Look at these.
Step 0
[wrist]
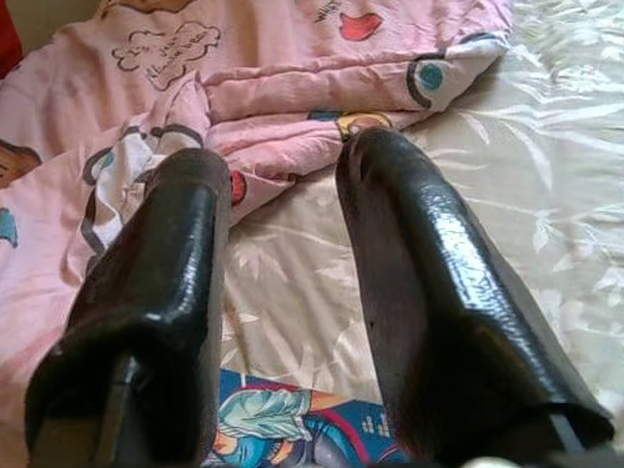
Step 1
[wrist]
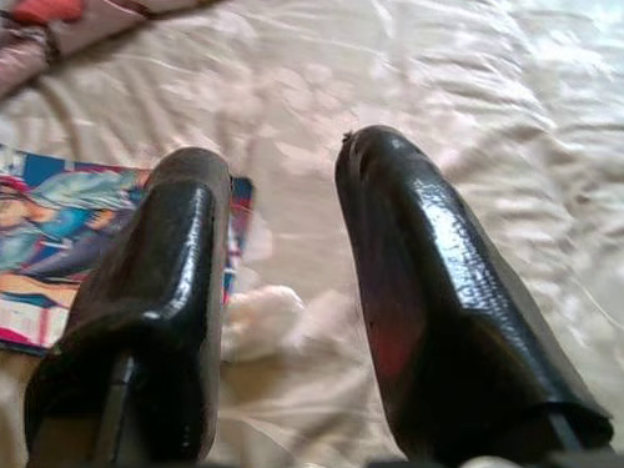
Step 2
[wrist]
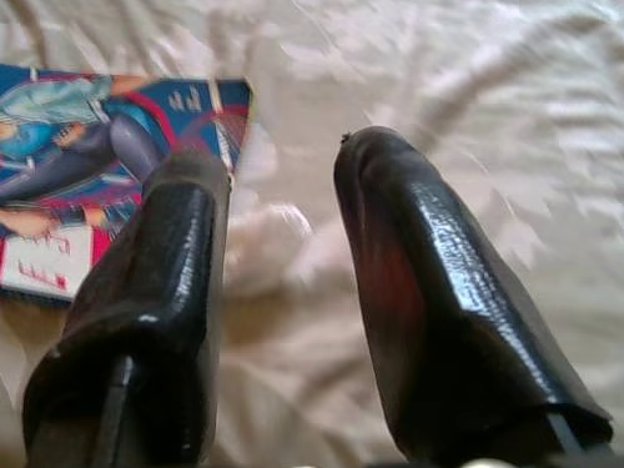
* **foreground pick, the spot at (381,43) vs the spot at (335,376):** The spot at (335,376).
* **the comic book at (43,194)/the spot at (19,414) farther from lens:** The comic book at (43,194).
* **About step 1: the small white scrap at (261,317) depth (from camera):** 31 cm.
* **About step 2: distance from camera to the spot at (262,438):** 22 cm.
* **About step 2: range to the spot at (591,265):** 28 cm.
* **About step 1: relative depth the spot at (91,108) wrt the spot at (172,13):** -10 cm.
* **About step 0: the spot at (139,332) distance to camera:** 7 cm.
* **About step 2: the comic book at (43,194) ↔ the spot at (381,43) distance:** 25 cm.
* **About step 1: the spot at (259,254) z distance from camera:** 35 cm.
